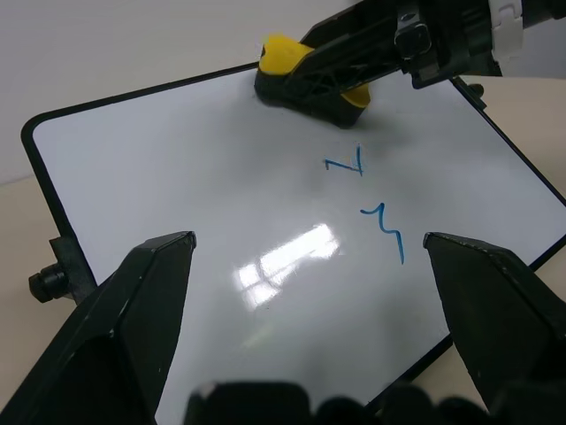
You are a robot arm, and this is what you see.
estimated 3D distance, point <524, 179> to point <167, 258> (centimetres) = 24.4
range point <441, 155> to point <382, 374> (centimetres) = 14.5
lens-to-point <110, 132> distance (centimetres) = 18.2
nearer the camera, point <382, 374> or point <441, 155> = point <382, 374>
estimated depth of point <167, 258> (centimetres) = 8.1
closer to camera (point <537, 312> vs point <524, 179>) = point <537, 312>
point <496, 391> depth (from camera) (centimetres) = 7.2
